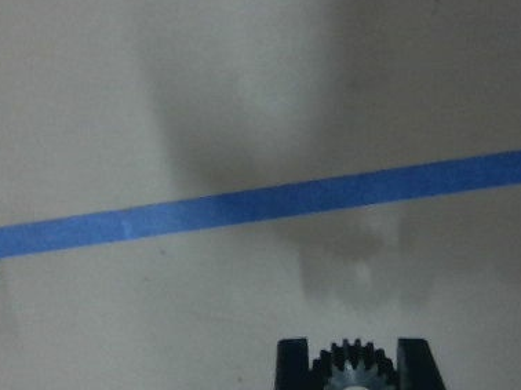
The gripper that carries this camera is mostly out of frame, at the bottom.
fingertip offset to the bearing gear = Right by 0.000 metres, up by 0.003 metres, back by 0.006 metres.
